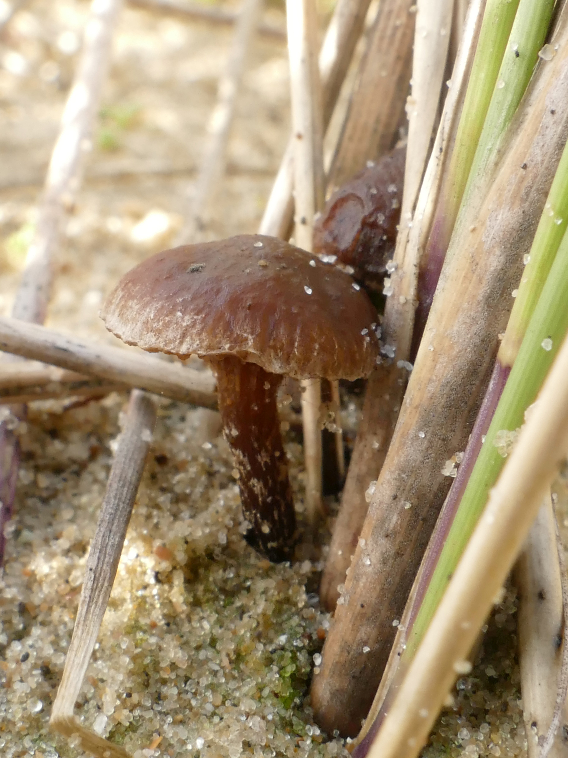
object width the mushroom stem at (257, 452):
0.004 meters
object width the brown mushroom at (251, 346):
0.021 meters
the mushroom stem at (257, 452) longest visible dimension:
0.016 meters
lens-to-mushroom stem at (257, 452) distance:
0.067 meters
